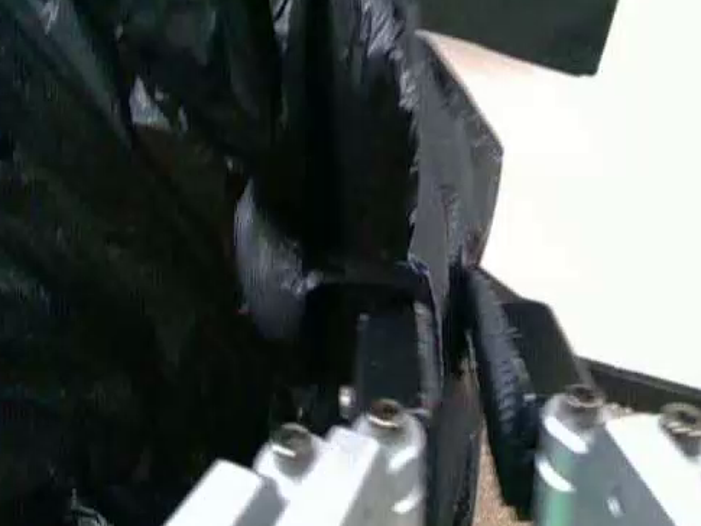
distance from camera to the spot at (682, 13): 13.2 in
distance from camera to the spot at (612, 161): 16.4 in
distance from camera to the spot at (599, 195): 17.3 in
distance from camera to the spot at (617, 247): 18.3 in
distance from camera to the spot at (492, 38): 14.0 in
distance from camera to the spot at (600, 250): 18.6 in
